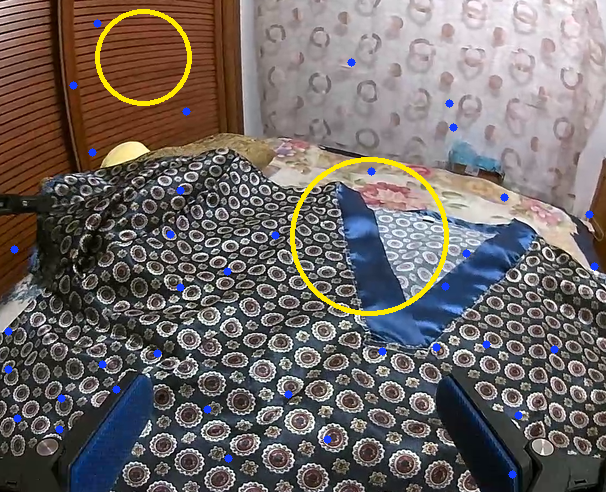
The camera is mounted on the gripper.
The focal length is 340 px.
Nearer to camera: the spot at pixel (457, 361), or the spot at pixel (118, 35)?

The spot at pixel (457, 361) is nearer the lens.

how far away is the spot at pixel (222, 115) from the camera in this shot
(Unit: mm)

Roughly 1349 mm from the viewpoint.

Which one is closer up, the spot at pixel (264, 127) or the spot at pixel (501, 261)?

That would be the spot at pixel (501, 261).

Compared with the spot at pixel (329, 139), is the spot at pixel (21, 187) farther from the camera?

No

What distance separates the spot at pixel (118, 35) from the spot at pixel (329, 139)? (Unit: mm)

approx 1568 mm

